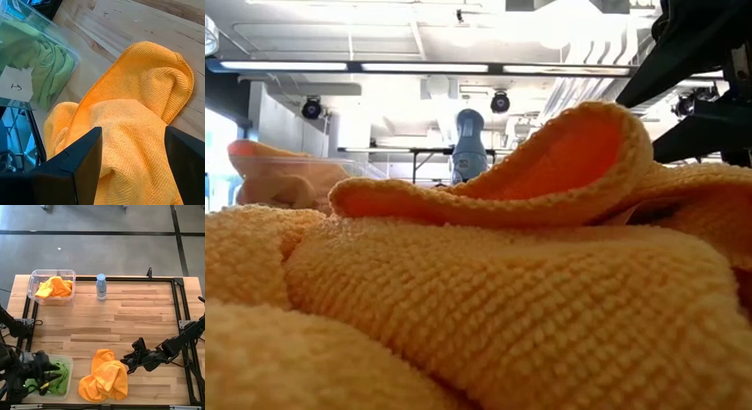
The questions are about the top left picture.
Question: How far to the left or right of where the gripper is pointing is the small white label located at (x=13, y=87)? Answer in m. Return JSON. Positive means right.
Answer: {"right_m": -0.194}

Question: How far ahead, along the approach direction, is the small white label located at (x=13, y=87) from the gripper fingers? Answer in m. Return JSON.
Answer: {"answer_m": 0.212}

